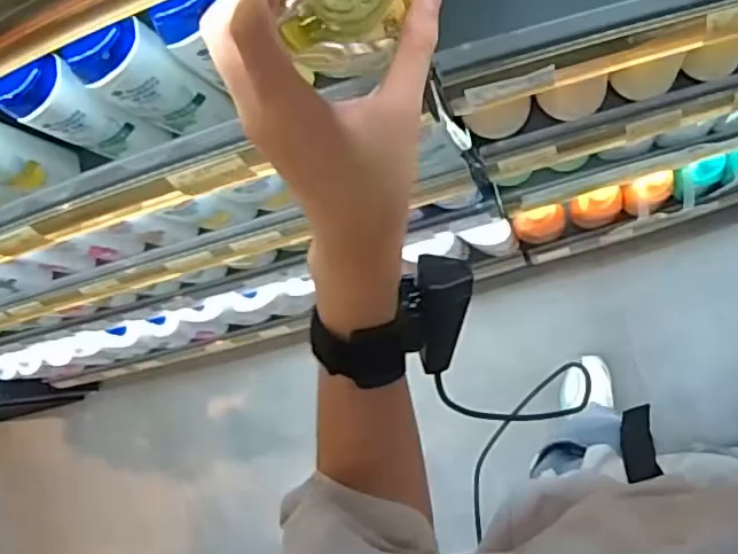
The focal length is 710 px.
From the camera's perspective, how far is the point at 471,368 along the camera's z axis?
1.623m

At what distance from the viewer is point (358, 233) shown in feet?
1.119

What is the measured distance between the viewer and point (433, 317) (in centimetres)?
40.4

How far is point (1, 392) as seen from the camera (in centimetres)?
151.1

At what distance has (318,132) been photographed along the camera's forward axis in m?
0.304

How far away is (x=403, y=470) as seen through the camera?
42.1cm

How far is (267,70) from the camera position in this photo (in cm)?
28.8

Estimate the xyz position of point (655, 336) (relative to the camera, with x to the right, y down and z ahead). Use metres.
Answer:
(0.616, 0.142, 1.452)

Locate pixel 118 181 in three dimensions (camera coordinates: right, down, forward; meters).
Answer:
(-0.205, -0.067, 0.543)

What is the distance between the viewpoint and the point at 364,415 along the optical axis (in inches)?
15.37

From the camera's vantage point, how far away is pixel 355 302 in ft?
1.190
